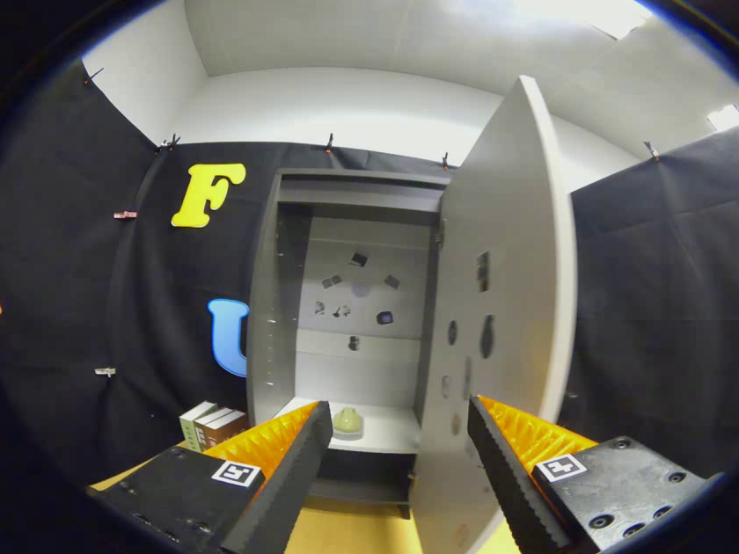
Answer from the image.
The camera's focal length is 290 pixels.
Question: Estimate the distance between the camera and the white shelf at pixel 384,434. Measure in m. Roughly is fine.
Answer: 0.56

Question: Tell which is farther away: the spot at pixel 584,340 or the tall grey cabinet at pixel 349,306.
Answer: spot at pixel 584,340

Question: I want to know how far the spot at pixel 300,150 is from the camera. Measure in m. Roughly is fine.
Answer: 1.09

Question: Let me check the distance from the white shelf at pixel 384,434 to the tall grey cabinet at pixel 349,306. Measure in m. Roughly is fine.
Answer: 0.40

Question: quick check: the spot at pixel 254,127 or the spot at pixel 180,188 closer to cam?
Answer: spot at pixel 180,188

